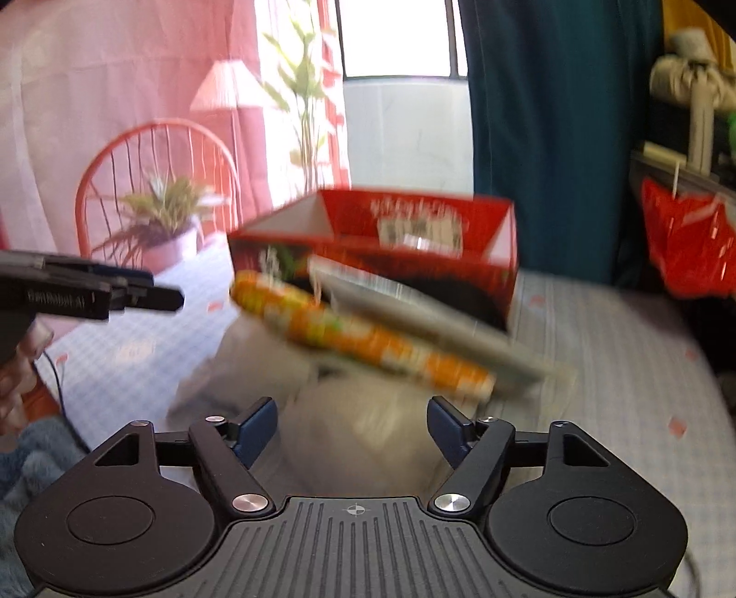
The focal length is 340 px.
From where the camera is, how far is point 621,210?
407 mm

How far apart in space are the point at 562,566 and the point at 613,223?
23.32 inches

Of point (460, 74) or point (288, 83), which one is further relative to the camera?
point (460, 74)

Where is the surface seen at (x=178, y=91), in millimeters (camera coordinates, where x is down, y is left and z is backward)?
(-472, 355, -520)

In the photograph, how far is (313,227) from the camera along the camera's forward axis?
1.708ft

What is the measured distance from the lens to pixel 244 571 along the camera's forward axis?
0.039m

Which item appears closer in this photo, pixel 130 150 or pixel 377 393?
pixel 377 393

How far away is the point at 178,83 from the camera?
0.513m

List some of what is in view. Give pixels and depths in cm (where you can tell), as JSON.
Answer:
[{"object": "red wire chair", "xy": [157, 125]}, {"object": "potted plant", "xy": [168, 221], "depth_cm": 62.0}]

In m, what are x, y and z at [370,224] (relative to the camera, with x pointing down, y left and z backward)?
(-0.153, -0.031, -0.528)

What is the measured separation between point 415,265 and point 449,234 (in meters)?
0.226

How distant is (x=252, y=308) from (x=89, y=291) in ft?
0.384

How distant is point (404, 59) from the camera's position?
1683 mm

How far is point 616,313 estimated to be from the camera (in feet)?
1.335

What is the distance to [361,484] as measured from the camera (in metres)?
0.203

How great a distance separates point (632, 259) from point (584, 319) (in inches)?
8.94

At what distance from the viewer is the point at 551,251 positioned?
1.726 ft

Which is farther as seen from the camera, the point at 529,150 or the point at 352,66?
the point at 352,66
